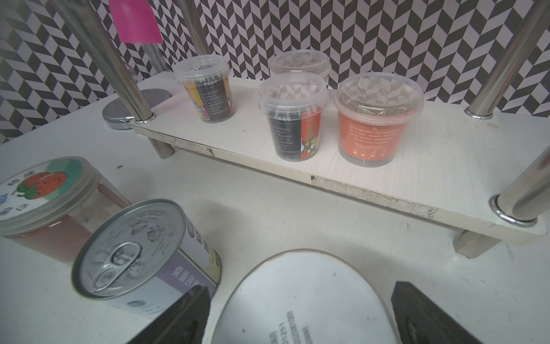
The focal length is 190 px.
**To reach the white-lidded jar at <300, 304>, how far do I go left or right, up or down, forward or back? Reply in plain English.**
Estimate: 1 mm right, 4 mm down and 4 mm back.

